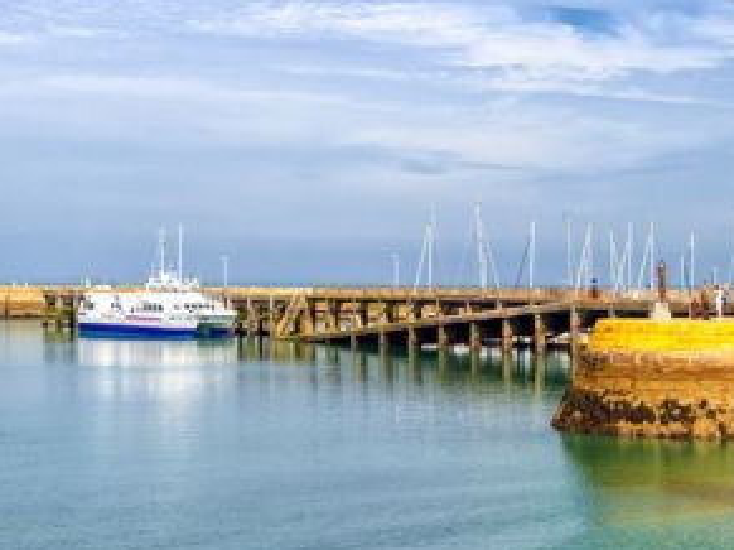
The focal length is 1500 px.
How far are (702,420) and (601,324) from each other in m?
5.55

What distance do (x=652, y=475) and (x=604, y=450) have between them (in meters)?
5.29

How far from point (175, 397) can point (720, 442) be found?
27.5 metres

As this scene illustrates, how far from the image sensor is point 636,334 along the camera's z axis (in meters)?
43.9

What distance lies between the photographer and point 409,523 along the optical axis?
2899 cm

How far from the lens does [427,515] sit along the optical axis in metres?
29.8

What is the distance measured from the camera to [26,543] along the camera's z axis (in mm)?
27477

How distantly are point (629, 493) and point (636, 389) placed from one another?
35.4ft

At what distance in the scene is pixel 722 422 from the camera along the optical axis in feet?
137

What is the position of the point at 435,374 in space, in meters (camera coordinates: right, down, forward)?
(3.33, 4.85, 72.55)

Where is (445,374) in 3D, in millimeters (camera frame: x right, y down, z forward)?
(3809, 4837, 72270)

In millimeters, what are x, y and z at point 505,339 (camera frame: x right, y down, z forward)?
(7288, 3382, 78023)

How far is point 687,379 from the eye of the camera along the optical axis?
4242cm

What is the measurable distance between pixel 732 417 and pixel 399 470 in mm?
10470

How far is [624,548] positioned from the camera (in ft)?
83.2

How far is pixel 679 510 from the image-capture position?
29431 millimetres

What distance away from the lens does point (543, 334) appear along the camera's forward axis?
75603 mm
